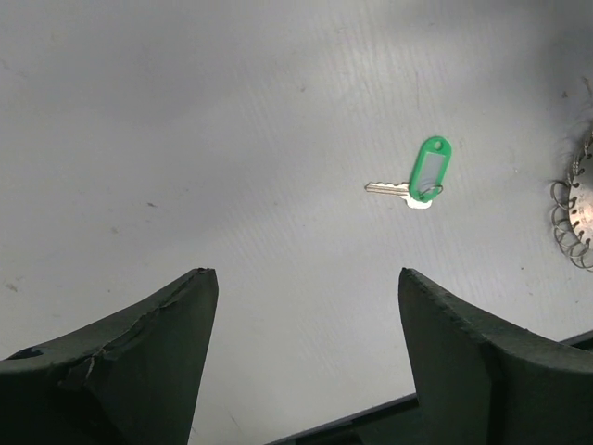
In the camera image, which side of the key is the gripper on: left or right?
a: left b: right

a

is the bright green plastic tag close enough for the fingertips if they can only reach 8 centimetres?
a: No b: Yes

a

